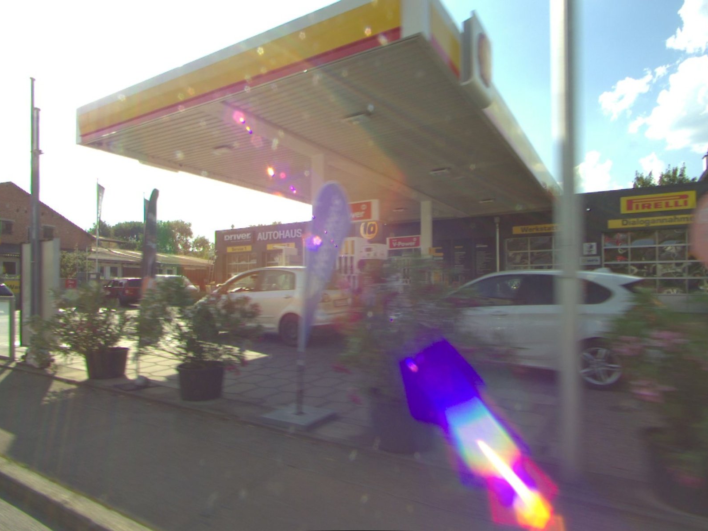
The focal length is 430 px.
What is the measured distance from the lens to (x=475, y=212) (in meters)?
21.3

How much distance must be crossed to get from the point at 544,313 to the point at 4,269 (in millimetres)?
40453

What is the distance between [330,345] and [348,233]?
4414mm

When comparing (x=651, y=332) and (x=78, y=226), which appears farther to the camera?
(x=78, y=226)

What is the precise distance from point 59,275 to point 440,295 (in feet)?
20.0

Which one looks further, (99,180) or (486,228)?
(99,180)

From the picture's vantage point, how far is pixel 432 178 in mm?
14749

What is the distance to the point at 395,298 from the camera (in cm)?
304

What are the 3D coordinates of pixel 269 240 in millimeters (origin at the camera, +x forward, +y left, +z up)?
(29421, 5713, 1613)

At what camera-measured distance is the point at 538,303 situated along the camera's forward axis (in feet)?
20.5

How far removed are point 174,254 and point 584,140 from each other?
233 feet

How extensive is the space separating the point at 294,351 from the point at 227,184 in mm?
8585

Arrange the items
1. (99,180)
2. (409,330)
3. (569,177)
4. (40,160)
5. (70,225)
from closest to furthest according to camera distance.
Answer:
(569,177) → (409,330) → (40,160) → (99,180) → (70,225)

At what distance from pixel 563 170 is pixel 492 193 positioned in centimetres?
1496

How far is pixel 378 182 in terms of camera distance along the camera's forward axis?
14891 mm

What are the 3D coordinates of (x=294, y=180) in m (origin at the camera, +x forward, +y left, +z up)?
(15.12, 2.05, 2.81)

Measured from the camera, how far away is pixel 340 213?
184 inches

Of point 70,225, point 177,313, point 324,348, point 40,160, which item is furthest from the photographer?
point 70,225

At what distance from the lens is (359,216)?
35.6 ft

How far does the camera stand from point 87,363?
6.95 m

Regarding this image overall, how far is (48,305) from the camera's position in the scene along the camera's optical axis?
6.57m

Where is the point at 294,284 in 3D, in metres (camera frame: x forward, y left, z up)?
(8.76, 1.19, -0.38)

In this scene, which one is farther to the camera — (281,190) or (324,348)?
(281,190)
